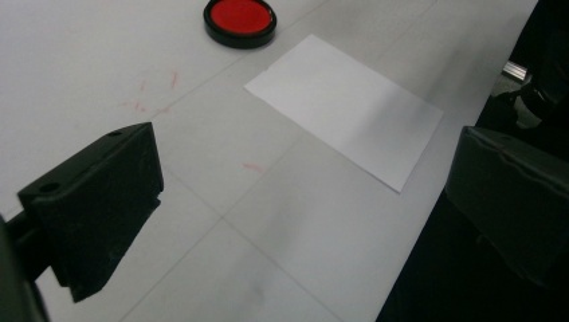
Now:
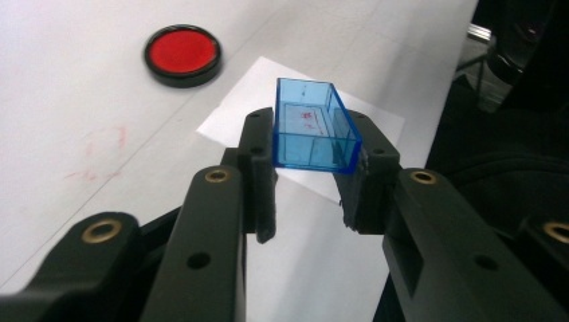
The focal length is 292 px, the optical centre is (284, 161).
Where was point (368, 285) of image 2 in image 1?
[391, 253]
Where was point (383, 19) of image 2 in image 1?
[432, 22]
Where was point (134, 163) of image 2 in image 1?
[182, 104]
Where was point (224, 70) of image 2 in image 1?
[276, 40]
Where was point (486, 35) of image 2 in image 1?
[520, 74]
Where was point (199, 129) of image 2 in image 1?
[246, 86]
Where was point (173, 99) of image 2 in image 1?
[225, 57]
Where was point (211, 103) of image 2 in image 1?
[260, 66]
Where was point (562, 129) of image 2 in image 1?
out of view
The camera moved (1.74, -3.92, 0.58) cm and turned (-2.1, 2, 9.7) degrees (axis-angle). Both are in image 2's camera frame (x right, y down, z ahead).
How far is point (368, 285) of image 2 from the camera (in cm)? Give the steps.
Same point in image 1: (391, 253)
Lens distortion: small
Without the rotation = (391, 253) rotated by (2.1, -2, -9.7) degrees = (391, 222)
Shift in y = 222 − 285 = -63 px
Pixels from centre = 222 − 161 = 61 px
Depth = (focal length × move down − pixels from centre × move ahead) ÷ shift = (292 × (-3.92) − 61 × 0.58) ÷ (-63) = (-1144.64 − 35.38) ÷ (-63) = -1180.02 ÷ (-63) = 18.7 cm
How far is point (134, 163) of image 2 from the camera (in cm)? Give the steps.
Same point in image 1: (182, 104)
Lens distortion: small
Without the rotation = (182, 104) rotated by (2.1, -2, -9.7) degrees = (160, 111)
Shift in y = 111 − 163 = -52 px
Pixels from centre = 111 − 161 = -50 px
Depth = (focal length × move down − pixels from centre × move ahead) ÷ shift = (292 × (-3.92) − (-50) × 0.58) ÷ (-52) = (-1144.64 − (-29)) ÷ (-52) = -1115.64 ÷ (-52) = 21.5 cm
